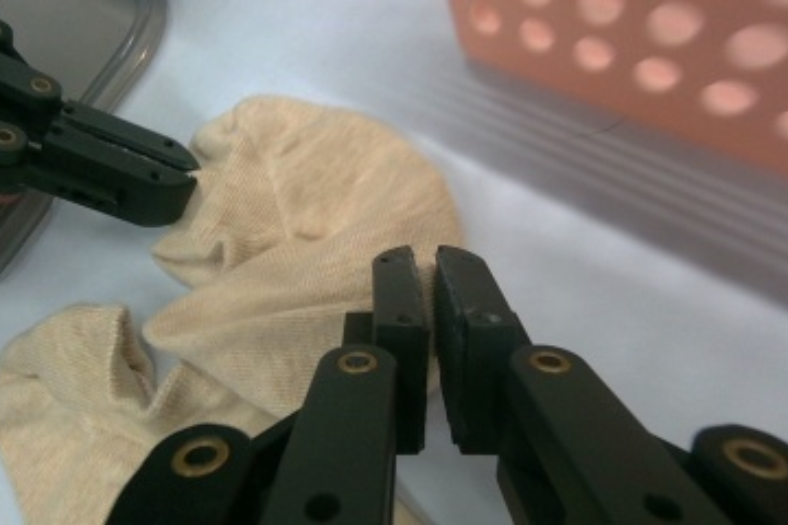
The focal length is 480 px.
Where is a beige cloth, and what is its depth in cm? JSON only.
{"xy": [318, 193], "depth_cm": 12.9}
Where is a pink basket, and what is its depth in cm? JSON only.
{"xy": [723, 71], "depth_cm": 9.4}
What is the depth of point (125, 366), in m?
0.125
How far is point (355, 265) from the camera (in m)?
0.106
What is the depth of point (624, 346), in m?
0.112
